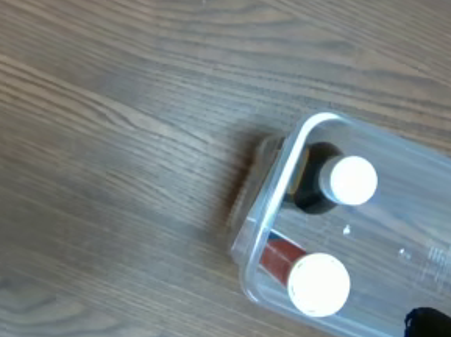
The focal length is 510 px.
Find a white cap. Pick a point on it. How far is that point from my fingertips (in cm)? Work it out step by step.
Where the fingertips would meet: at (153, 326), depth: about 9.5 cm
White cap: at (317, 278), depth: about 27.5 cm
Ahead = object depth - fingertip depth = 27.5 - 9.5 = 18.0 cm
Right of the fingertips: about 8.7 cm
Down from the fingertips: about 3.8 cm
Distance = sqrt(ahead^2 + right^2 + down^2) = sqrt(18.0^2 + 8.7^2 + 3.8^2) = 20.4 cm
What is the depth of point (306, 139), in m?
0.344
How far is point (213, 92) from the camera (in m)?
0.414
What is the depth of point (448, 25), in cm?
43.7
